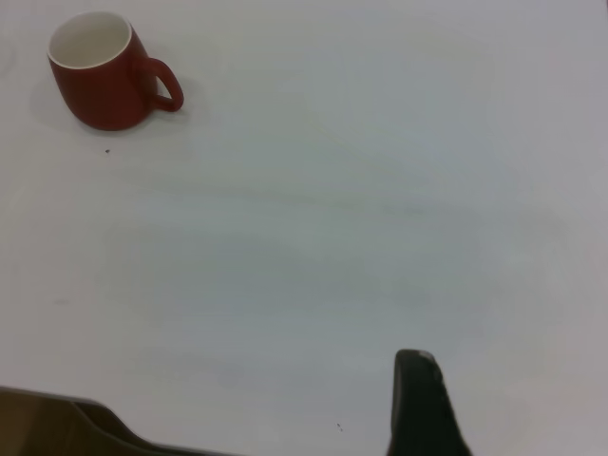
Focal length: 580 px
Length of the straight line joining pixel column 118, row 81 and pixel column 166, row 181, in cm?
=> 10.3 centimeters
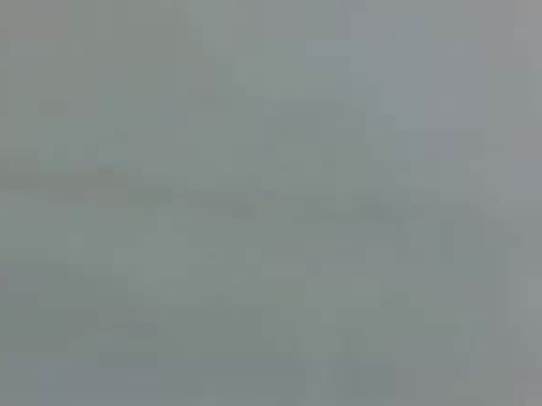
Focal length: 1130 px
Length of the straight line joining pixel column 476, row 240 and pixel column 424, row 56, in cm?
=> 11.2 centimeters
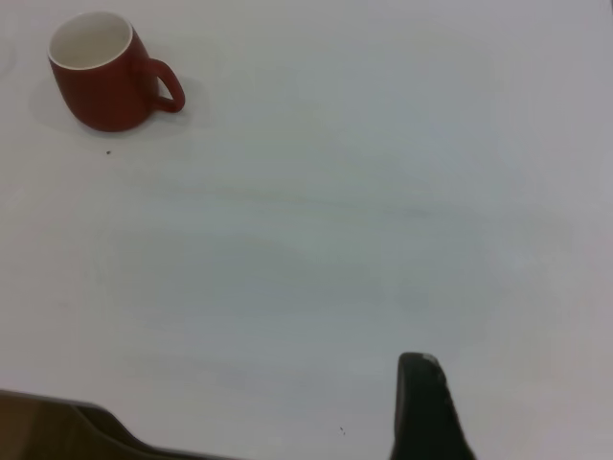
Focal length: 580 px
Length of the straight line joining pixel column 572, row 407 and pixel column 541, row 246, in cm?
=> 14.1 centimeters
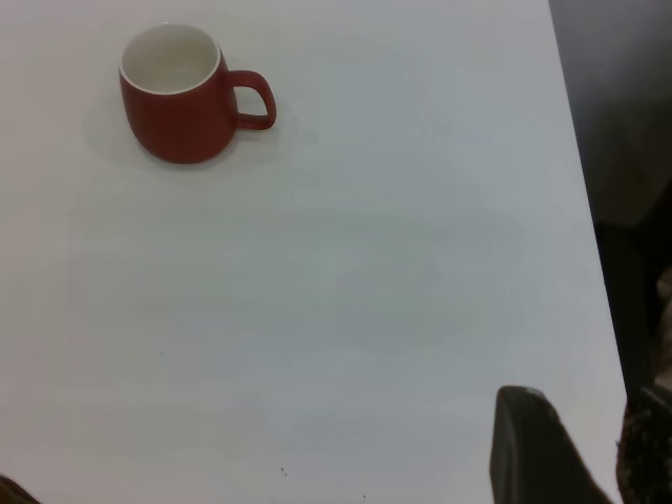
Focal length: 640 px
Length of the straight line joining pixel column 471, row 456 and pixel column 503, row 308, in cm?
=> 12.2 centimeters
